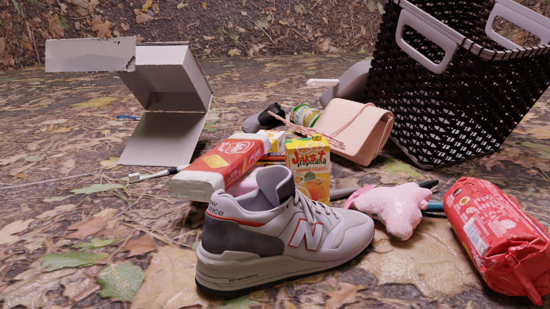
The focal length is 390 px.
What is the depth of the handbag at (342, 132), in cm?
75.1
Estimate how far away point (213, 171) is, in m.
0.627
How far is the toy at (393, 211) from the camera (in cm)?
54.2
